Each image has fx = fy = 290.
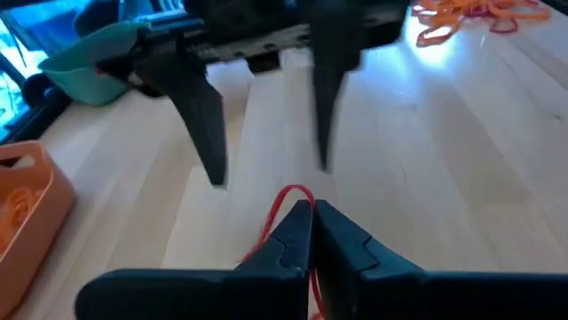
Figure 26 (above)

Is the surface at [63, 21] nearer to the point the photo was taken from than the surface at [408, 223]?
nope
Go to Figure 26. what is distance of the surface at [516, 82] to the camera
293 mm
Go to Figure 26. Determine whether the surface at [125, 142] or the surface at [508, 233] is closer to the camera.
the surface at [508, 233]
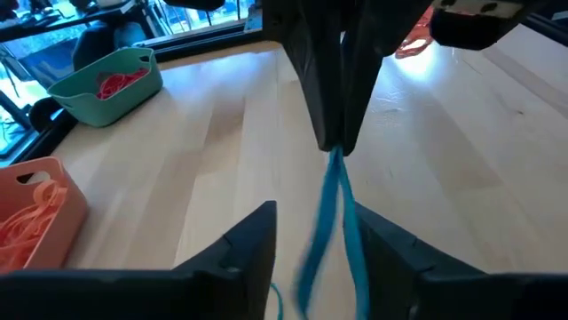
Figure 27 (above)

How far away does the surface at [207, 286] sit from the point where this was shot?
36 mm
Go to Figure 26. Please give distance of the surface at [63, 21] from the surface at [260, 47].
2821 mm
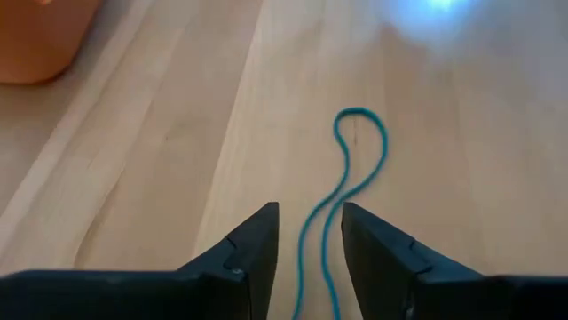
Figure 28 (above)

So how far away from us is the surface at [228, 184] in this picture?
143 mm
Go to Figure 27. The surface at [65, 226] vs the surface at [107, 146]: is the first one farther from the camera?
nope
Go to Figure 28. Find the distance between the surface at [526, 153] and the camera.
164 mm
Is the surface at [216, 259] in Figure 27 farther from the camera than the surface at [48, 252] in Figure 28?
nope
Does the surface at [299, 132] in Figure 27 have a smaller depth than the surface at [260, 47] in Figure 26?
nope
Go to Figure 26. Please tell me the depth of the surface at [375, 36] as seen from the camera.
161 mm
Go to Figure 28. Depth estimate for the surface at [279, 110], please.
168 mm
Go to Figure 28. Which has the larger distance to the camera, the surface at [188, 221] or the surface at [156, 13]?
the surface at [156, 13]
